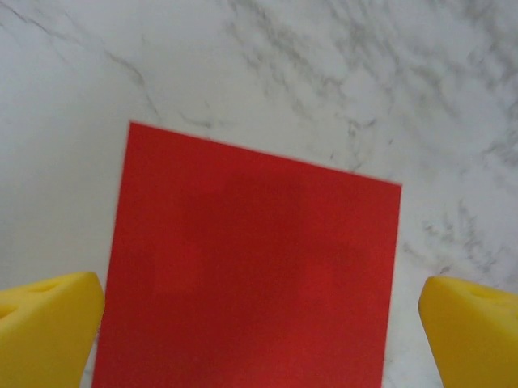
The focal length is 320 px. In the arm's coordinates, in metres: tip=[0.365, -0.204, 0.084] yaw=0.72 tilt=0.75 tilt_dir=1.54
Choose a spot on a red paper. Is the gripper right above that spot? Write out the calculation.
Red paper: at (252, 262)
Going straight down, the gripper lands at: (183, 252)
Error right in the picture ≈ 0.040 m
Error up in the picture ≈ -0.009 m
Picture right, in the arm's axes = (cos(yaw), sin(yaw)) = (cos(0.72), sin(0.72)) = (0.752, 0.659)
Picture up, in the arm's axes = (-sin(yaw), cos(yaw)) = (-0.659, 0.752)
Move = error right × picture right + error up × picture up = 0.040 × (0.752, 0.659) + (-0.009) × (-0.659, 0.752) = (0.036, 0.020) m
New position = tip + move = (0.365, -0.204) + (0.036, 0.020) = (0.401, -0.184) m
Distance to move = √(0.036² + 0.020²) = 0.041 m
Lined up (within 0.02 m)? 0.041 ≥ 0.02, so no
